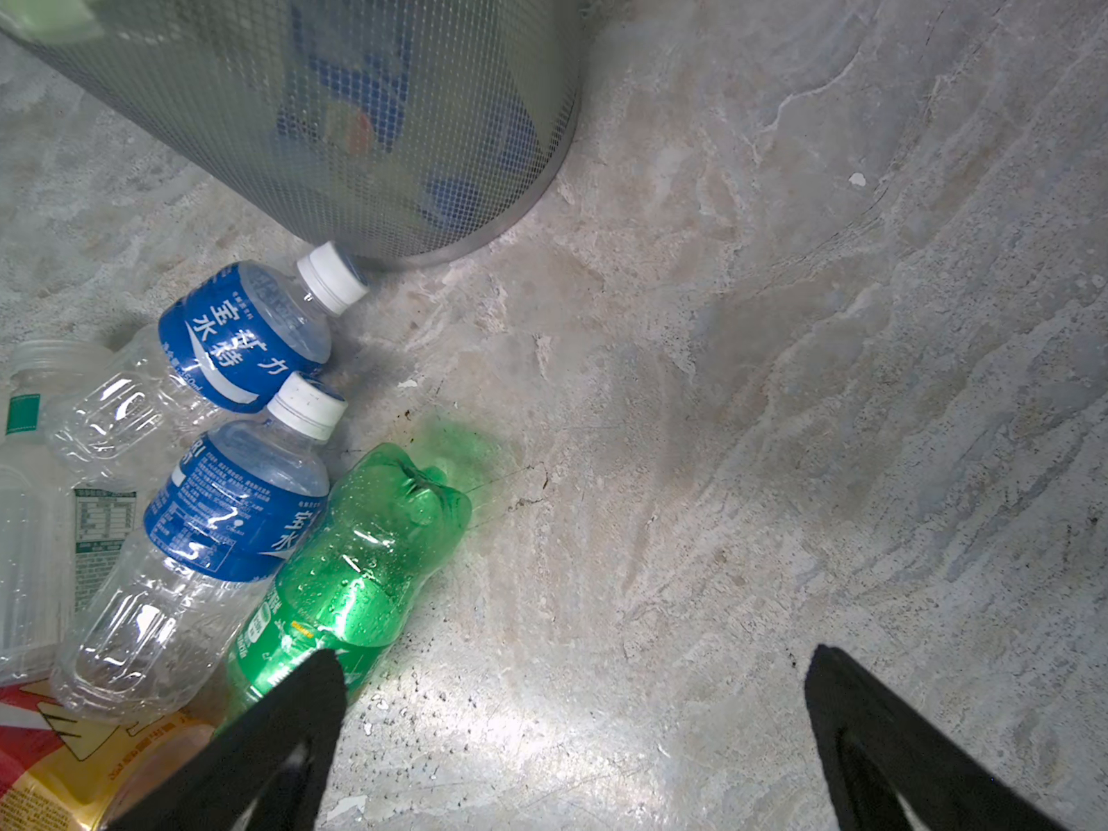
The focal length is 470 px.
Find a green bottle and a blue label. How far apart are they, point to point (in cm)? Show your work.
Green bottle: pixel (339, 600), depth ≈ 19.6 cm
Blue label: pixel (223, 522), depth ≈ 20.6 cm
Offset across the image ≈ 6.3 cm
Depth offset = 20.6 - 19.6 = 1.0 cm
Straight-line distance = √(offset across the image² + depth offset²) = √(6.3² + 1.0²) = 6.4 cm
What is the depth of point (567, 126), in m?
0.267
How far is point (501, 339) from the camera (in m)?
0.268
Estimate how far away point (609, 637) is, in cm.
23.4
